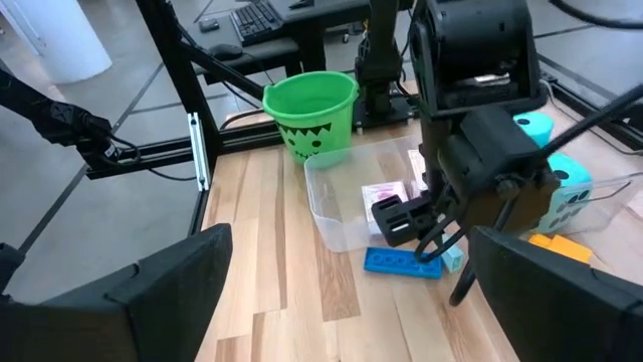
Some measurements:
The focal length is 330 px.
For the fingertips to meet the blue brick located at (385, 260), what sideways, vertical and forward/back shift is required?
Shift 7.4 centimetres to the right, 19.5 centimetres down and 27.3 centimetres forward.
